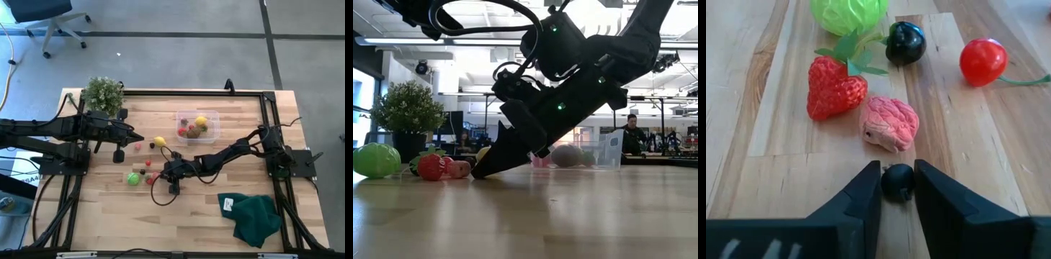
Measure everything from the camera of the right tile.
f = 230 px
<question>How broad is the red cherry at (982, 61), in cm? Tell me briefly.</question>
<answer>Something like 2.5 cm.</answer>
<question>How far is the red cherry at (982, 61) from me, looking through this camera, in cm? Tell me briefly.</question>
<answer>Estimated at 12.4 cm.</answer>
